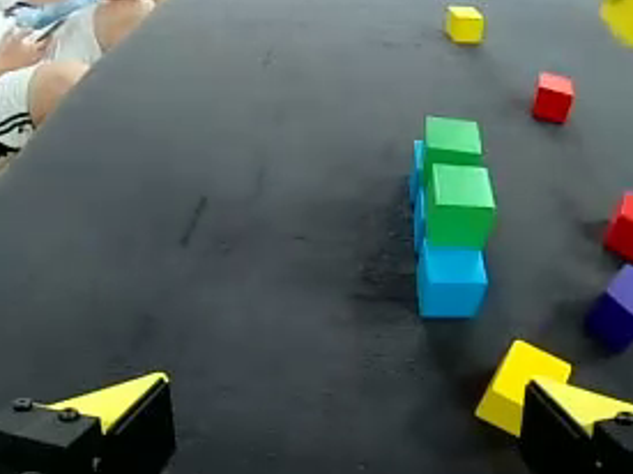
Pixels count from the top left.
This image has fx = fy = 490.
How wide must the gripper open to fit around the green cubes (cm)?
3.2
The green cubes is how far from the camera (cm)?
22.4
